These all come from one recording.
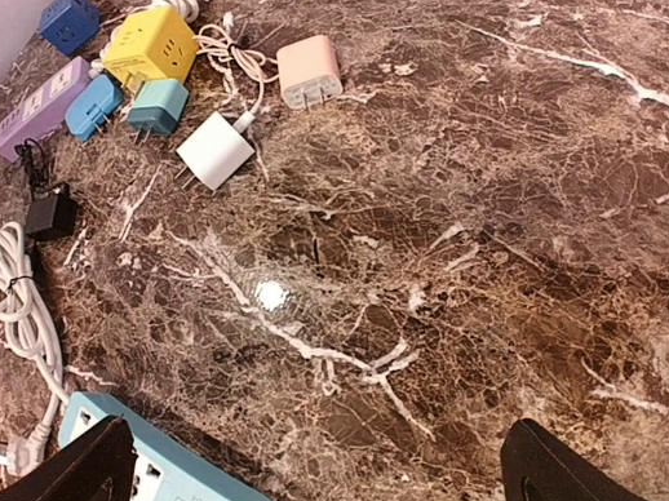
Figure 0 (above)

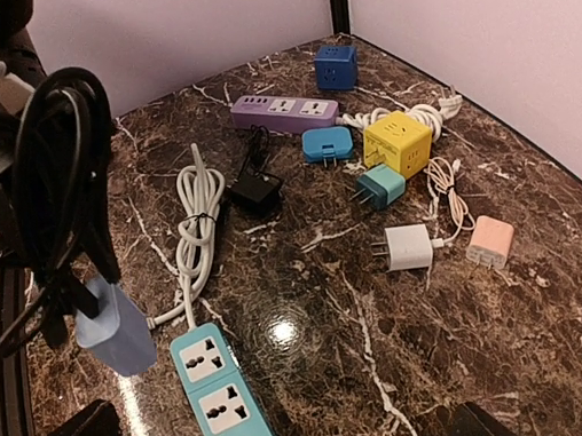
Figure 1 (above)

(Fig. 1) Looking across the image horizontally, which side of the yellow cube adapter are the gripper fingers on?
Left
